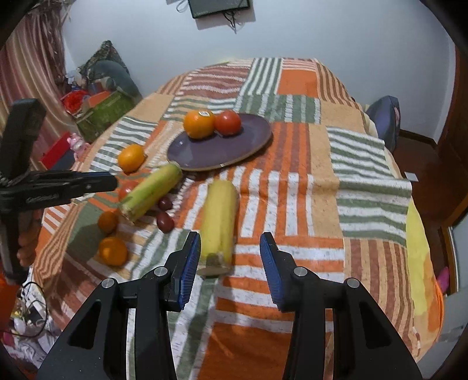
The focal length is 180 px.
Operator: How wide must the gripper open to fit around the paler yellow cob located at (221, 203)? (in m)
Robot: 0.032
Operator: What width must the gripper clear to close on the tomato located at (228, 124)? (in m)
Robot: 0.050
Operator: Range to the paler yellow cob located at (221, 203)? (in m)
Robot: 0.188
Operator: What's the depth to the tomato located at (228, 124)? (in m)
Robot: 0.311
